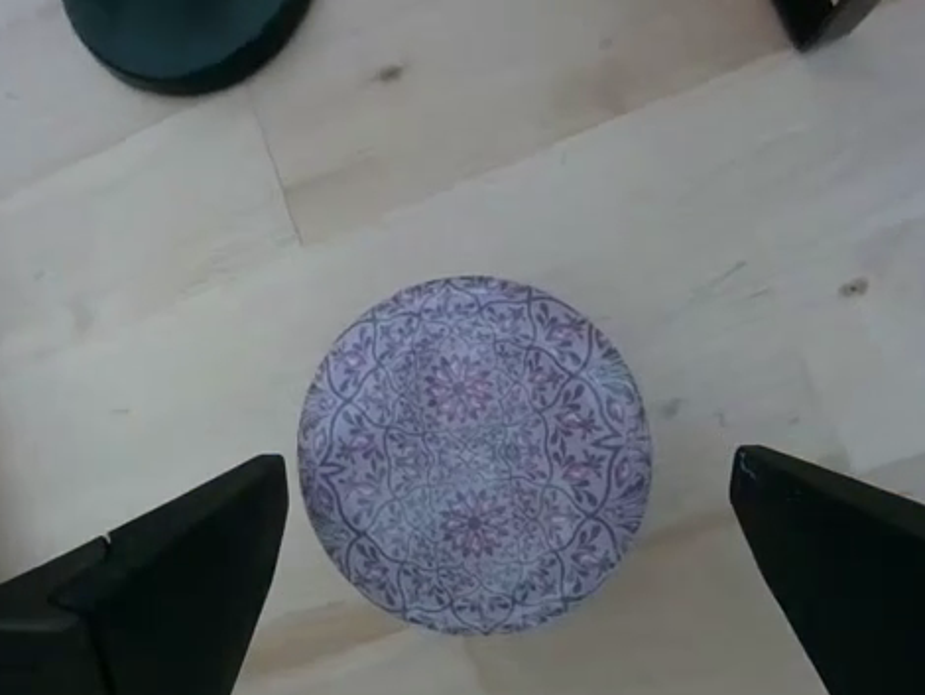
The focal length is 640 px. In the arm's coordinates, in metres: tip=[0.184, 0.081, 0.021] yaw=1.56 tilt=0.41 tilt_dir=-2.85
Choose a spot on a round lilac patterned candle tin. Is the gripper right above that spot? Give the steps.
Round lilac patterned candle tin: at (477, 436)
Spot straight below the gripper: (505, 472)
Gap right in the image: about -0.004 m
Gap up in the image: about 0.006 m
Image right, in the arm's axes = (cos(yaw), sin(yaw)) = (cos(1.56), sin(1.56)) = (0.011, 1.000)
Image up, in the arm's axes = (-sin(yaw), cos(yaw)) = (-1.000, 0.011)
Move = gap right * image right + gap up * image up = -0.004 * (0.011, 1.000) + 0.006 * (-1.000, 0.011) = (-0.006, -0.004) m
Goal = tip + move = (0.184, 0.081) + (-0.006, -0.004) = (0.178, 0.077) m
Length of the move = sqrt((-0.006)^2 + (-0.004)^2) = 0.007 m
Lined up (within 0.02 m)? 0.007 < 0.02, so yes
